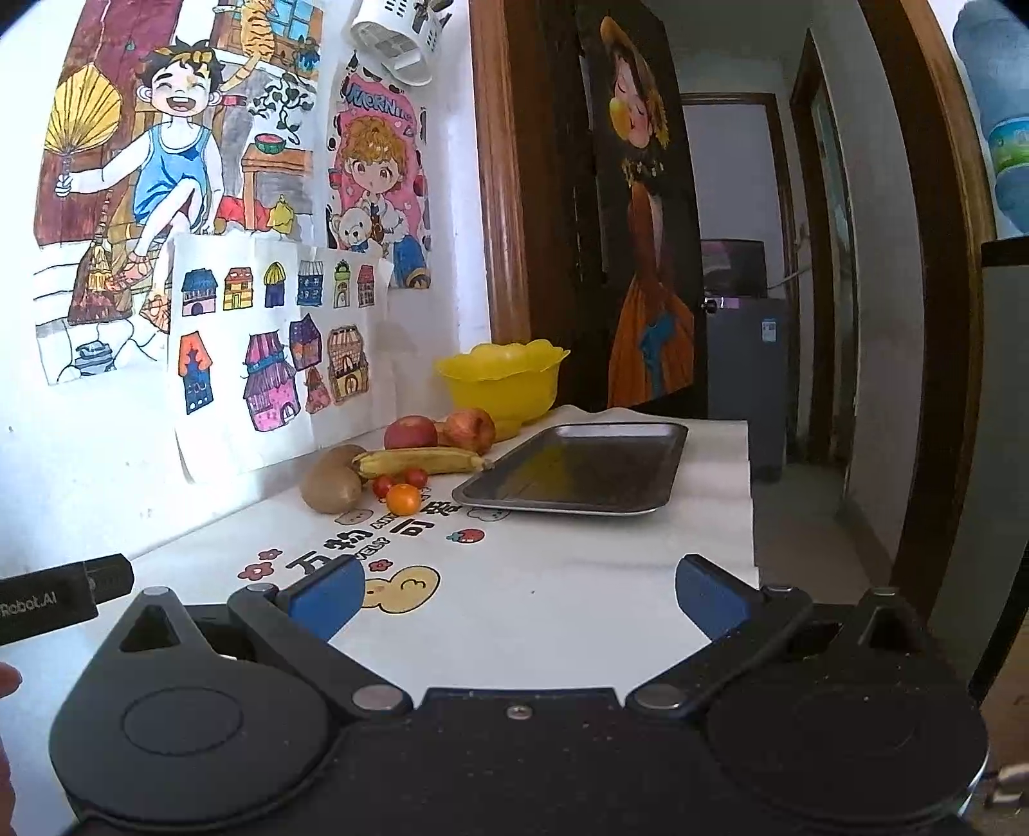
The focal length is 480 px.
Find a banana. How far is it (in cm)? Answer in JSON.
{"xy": [422, 460], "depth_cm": 54.3}
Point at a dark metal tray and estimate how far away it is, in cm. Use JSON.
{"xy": [579, 472], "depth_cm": 53.1}
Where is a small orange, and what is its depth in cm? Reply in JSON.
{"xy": [403, 499], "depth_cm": 44.6}
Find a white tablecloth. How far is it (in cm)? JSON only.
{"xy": [547, 599], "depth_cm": 30.3}
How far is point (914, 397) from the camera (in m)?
0.948
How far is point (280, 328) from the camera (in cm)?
51.1
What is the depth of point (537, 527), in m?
0.410
